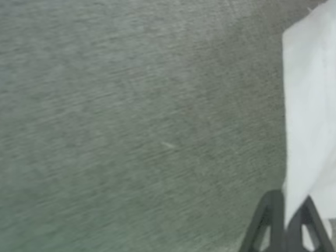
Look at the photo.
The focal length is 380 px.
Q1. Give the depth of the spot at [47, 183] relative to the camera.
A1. approx. 5.6 inches

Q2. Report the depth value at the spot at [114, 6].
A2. approx. 6.1 inches

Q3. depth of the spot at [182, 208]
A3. approx. 5.8 inches

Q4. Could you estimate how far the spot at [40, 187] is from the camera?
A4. approx. 5.6 inches

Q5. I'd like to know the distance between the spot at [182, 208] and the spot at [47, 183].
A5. approx. 1.8 inches

